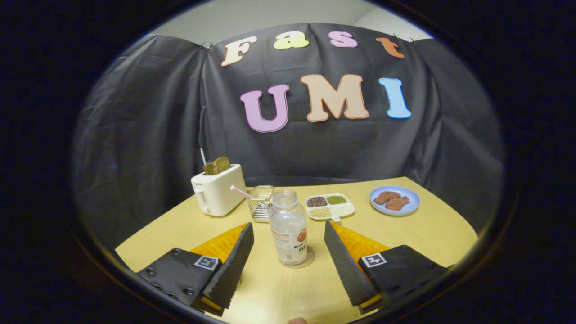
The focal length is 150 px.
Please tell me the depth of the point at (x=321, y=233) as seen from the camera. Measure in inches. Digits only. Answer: 13.1
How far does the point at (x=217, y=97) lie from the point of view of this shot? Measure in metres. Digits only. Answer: 0.811
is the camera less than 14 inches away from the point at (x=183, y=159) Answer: No
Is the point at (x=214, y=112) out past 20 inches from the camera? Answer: Yes
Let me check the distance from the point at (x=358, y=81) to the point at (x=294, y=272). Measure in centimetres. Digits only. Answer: 94.8
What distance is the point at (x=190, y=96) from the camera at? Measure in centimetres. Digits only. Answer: 71.2
